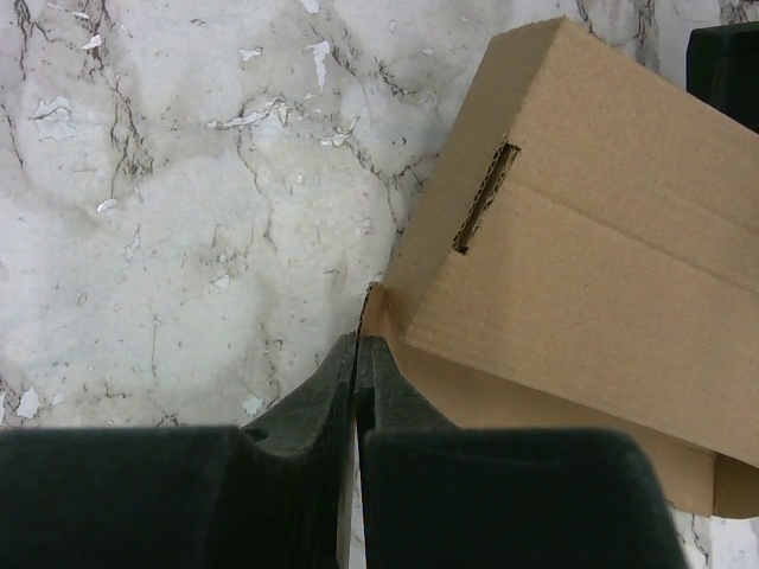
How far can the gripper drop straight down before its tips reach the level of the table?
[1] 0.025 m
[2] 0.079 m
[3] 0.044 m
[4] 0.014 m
1
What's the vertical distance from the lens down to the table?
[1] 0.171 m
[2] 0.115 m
1
